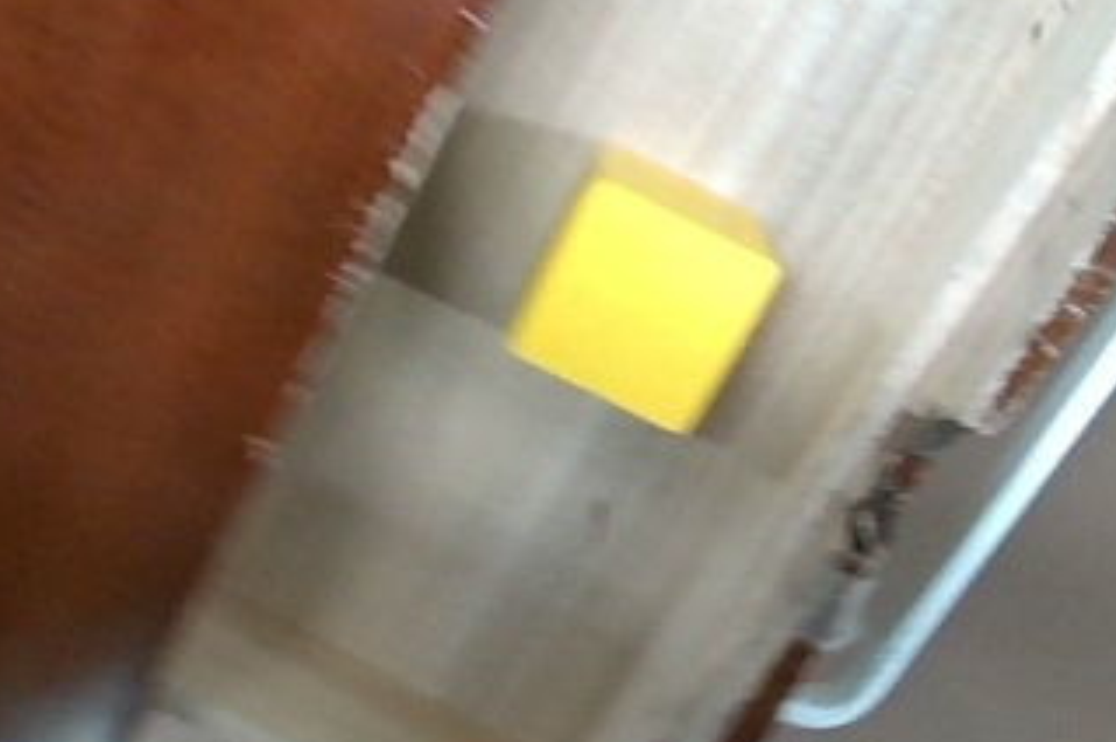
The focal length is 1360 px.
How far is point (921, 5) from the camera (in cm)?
34.3
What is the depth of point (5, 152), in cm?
29.2
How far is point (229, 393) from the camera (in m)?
0.298
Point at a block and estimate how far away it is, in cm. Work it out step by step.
Location: (655, 281)
Endpoints: (554, 244), (748, 341)
Size in the image = sqrt((748 - 554)^2 + (341 - 244)^2) = 217 px
Actual size: about 5.1 cm
Depth = focal length * actual size / size in the image = 1360 * 5.1 / 217 = 32.0 cm
